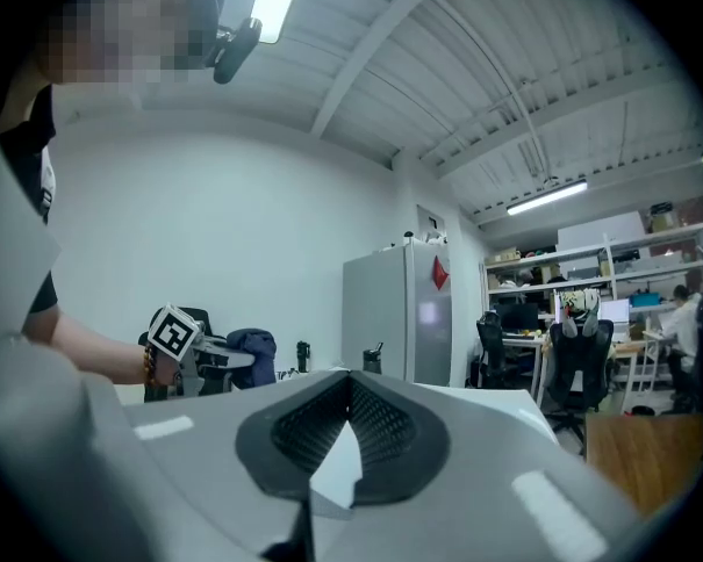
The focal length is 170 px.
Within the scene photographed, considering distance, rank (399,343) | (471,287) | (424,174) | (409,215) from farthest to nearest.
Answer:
(471,287) → (424,174) → (409,215) → (399,343)

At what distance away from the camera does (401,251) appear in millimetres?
845

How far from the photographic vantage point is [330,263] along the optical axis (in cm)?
128.1

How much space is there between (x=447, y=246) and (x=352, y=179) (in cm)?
118.7

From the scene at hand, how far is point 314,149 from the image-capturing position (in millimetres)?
1329

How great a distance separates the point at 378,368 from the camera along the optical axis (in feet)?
2.051

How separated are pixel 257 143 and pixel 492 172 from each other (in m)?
2.722

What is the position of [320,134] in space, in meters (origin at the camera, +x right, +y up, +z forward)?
(-0.286, 1.346, 1.319)

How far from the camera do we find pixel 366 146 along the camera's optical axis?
1.660 m

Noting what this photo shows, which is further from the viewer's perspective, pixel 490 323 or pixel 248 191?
pixel 490 323

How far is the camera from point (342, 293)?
1297 millimetres

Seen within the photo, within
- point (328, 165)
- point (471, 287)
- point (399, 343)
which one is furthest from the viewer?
point (471, 287)

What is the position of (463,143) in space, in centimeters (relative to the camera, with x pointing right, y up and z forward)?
(122.6, 152.5, 144.5)

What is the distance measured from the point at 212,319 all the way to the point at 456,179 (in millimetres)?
3036

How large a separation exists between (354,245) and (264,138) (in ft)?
3.865

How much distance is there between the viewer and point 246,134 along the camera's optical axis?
103.8 centimetres

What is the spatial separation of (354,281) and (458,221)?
177.0 cm

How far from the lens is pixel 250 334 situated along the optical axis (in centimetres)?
30.6

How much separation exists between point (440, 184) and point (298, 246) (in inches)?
76.01

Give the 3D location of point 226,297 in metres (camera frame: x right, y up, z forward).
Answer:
(-0.746, -0.098, 0.910)

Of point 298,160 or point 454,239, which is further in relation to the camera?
point 454,239

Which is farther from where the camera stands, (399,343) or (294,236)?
(294,236)

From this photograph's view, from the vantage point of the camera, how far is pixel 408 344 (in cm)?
75.1
